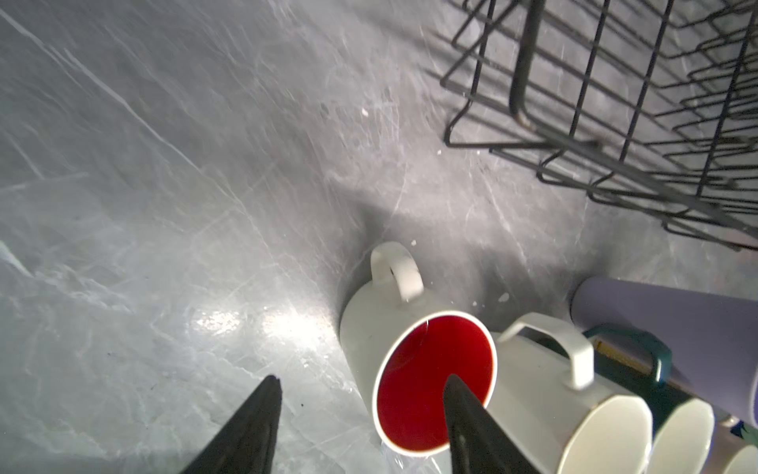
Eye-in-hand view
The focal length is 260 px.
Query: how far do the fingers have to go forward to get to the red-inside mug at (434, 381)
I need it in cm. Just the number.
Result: 6.5
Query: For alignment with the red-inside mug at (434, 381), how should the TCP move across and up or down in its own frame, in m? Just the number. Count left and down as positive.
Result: [-0.049, 0.085]
